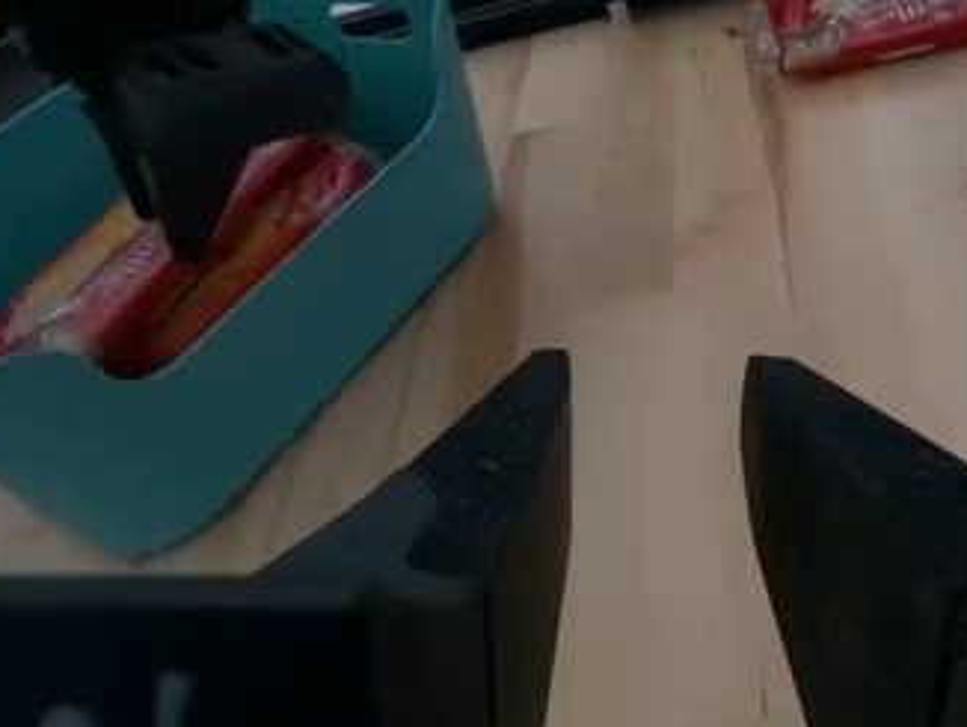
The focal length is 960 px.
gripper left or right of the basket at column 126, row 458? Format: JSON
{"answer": "right"}
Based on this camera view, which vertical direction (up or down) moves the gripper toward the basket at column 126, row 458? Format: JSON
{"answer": "down"}
